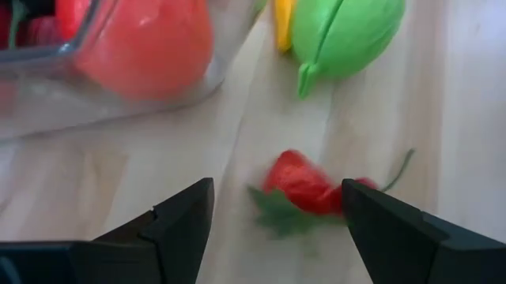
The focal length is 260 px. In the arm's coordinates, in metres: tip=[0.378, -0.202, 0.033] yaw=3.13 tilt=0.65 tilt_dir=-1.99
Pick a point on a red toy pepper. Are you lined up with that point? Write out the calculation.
Red toy pepper: pixel (304, 185)
Spot straight below the gripper: (266, 191)
Gap right in the picture ≈ 0.014 m
Gap up in the picture ≈ 0.002 m
Picture right, in the arm's axes = (cos(yaw), sin(yaw)) = (cos(3.13), sin(3.13)) = (-1.000, 0.012)
Picture up, in the arm's axes = (-sin(yaw), cos(yaw)) = (-0.012, -1.000)
Move = gap right × picture right + gap up × picture up = 0.014 × (-1.000, 0.012) + 0.002 × (-0.012, -1.000) = (-0.014, -0.002) m
Target = tip + move = (0.378, -0.202) + (-0.014, -0.002) = (0.364, -0.204) m
Length of the move = √((-0.014)² + (-0.002)²) = 0.014 m
Lined up (within 0.02 m)? 0.014 < 0.02, so yes
